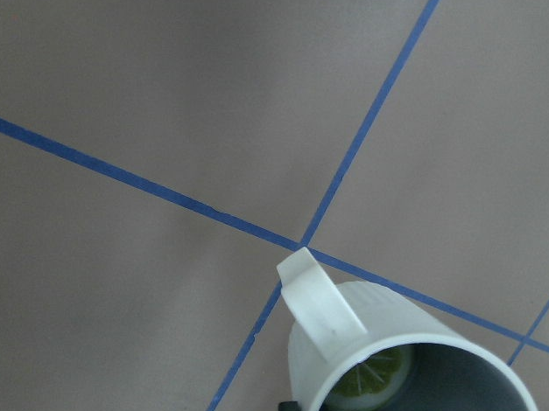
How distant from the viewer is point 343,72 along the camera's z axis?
36.3 cm

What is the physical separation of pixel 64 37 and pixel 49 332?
241 mm

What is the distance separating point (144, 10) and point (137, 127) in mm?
86

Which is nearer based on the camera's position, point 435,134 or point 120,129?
point 120,129

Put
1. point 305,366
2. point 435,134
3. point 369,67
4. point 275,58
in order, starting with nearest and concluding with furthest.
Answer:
point 305,366 < point 275,58 < point 369,67 < point 435,134

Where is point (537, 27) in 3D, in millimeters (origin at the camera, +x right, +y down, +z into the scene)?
(269, -182, 415)

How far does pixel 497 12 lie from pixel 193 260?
14.80 inches

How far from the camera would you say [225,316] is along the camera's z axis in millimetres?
401

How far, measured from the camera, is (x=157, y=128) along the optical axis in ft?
1.074

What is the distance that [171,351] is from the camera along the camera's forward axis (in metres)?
0.393

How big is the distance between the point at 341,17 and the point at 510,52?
0.193 metres

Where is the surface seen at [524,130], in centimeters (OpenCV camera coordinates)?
(27.8, -8.3, 45.1)

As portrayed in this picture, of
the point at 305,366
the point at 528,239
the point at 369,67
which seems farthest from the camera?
the point at 528,239

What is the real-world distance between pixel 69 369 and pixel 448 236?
16.17 inches

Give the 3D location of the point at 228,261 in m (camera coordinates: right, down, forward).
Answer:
(-0.043, 0.052, 0.383)

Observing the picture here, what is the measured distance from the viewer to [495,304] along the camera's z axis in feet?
1.722

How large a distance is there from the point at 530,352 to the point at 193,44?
23.99 inches

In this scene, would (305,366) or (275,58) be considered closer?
(305,366)

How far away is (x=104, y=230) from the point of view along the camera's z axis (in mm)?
338

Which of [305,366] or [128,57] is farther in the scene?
[128,57]

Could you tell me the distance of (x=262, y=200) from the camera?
37.6cm

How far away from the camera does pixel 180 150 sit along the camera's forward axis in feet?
1.111

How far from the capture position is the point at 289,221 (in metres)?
0.391
